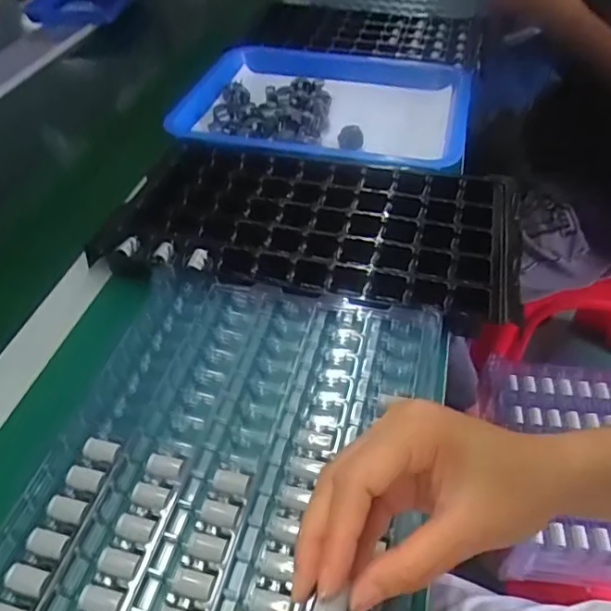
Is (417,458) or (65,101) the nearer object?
(417,458)

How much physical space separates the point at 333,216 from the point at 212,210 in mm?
113

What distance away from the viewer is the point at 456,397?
3.086ft

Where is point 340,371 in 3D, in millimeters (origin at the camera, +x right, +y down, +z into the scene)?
(25, 47, 397)

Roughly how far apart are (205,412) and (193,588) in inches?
4.45

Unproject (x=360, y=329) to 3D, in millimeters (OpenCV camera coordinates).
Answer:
(42, 18, 432)

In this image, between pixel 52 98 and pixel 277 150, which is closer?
pixel 277 150

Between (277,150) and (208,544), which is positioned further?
(277,150)

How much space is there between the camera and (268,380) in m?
0.398

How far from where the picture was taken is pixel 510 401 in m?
0.627

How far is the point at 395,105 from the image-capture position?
834 millimetres

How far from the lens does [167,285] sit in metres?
0.458

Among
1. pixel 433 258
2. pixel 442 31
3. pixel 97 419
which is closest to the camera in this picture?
pixel 97 419

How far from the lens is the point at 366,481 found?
0.217 metres

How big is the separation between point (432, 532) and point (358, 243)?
11.97 inches

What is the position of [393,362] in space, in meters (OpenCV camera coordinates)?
(0.065, 0.042, 0.409)

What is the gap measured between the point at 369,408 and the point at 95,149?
1.633 metres

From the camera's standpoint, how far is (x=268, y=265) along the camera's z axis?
0.474m

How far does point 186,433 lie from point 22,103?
142.9cm

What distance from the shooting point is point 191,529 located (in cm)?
31.8

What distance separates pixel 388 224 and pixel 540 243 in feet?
1.130

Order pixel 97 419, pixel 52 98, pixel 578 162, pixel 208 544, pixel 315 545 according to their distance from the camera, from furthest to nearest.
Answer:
1. pixel 52 98
2. pixel 578 162
3. pixel 97 419
4. pixel 208 544
5. pixel 315 545

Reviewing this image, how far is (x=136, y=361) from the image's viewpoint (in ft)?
1.334
